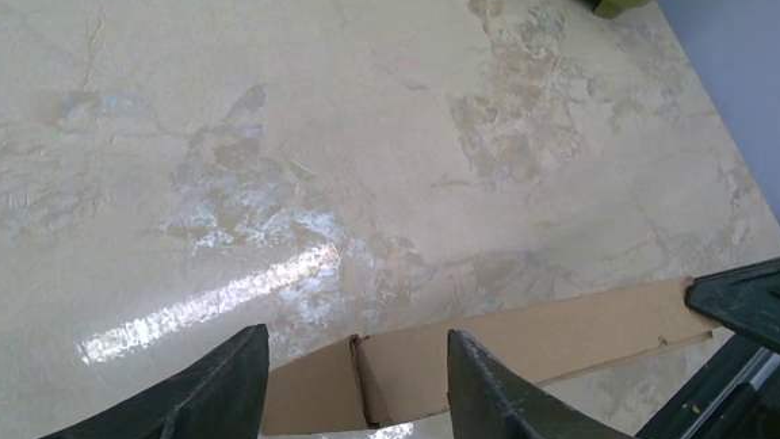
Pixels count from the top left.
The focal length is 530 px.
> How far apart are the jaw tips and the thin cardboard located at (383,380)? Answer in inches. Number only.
1.1
